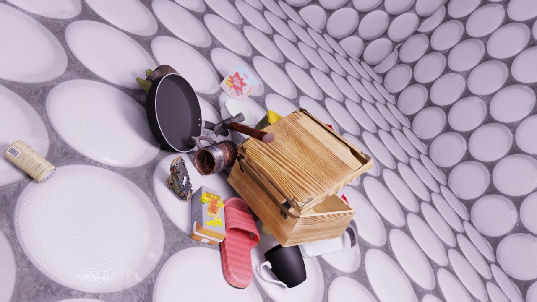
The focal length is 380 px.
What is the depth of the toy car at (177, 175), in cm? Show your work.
Edges: (174, 158), (187, 201)
Actual size parallel to the image plane ≈ 10.5 cm
Size in pixels = √((187 − 174)² + (201 − 158)²) = 45 px
Distance from the camera = focal length × actual size / size in pixels = 380 × 10.5 / 45 = 88.7 cm
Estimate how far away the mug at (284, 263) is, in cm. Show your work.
Edges: (262, 263), (304, 263)
Actual size parallel to the image plane ≈ 10.4 cm
Size in pixels = 304 − 262 = 42 px
Distance from the camera = focal length × actual size / size in pixels = 380 × 10.4 / 42 = 94.1 cm
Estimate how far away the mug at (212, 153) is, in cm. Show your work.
Edges: (194, 155), (236, 155)
Actual size parallel to the image plane ≈ 11.6 cm
Size in pixels = 236 − 194 = 42 px
Distance from the camera = focal length × actual size / size in pixels = 380 × 11.6 / 42 = 105.0 cm
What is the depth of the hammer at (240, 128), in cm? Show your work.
Edges: (212, 128), (274, 138)
Actual size parallel to the image plane ≈ 16.9 cm
Size in pixels = √((274 − 212)² + (138 − 128)²) = 63 px
Distance from the camera = focal length × actual size / size in pixels = 380 × 16.9 / 63 = 101.9 cm
